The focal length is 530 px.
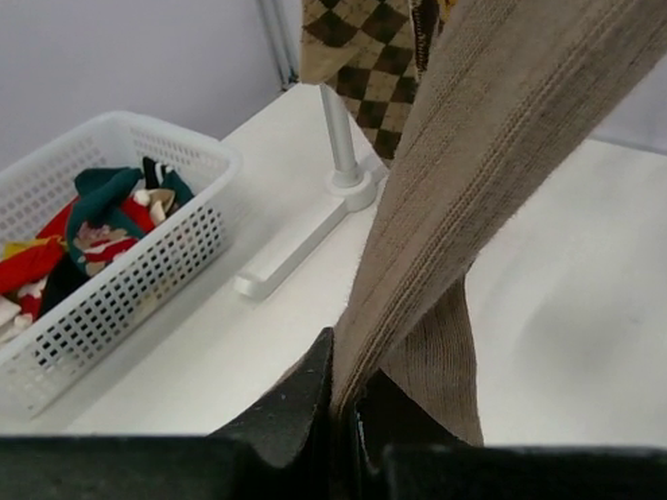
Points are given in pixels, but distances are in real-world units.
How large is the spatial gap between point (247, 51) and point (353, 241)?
0.451 metres

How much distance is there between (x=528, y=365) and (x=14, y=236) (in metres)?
0.570

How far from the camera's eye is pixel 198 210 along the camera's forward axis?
0.516 metres

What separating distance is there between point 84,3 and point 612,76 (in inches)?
28.38

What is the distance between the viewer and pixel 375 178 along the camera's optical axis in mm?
630

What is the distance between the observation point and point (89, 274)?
18.86 inches

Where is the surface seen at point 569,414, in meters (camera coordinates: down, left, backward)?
(0.125, -0.179, -0.388)

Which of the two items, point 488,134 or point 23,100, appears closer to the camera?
point 488,134

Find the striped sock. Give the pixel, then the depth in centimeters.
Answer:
(501, 115), 8.2 centimeters

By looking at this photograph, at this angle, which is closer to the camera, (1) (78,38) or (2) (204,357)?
(2) (204,357)

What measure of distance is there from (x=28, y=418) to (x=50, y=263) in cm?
14.4

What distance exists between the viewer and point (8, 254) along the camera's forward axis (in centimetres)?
59.6

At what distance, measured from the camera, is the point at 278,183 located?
0.674 m

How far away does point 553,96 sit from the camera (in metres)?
0.077

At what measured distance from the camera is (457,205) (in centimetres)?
8.8

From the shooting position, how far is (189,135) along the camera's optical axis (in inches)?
22.96

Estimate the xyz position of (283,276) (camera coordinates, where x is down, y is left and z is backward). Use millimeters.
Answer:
(28, 51, -544)

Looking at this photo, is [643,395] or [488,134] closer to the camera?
[488,134]
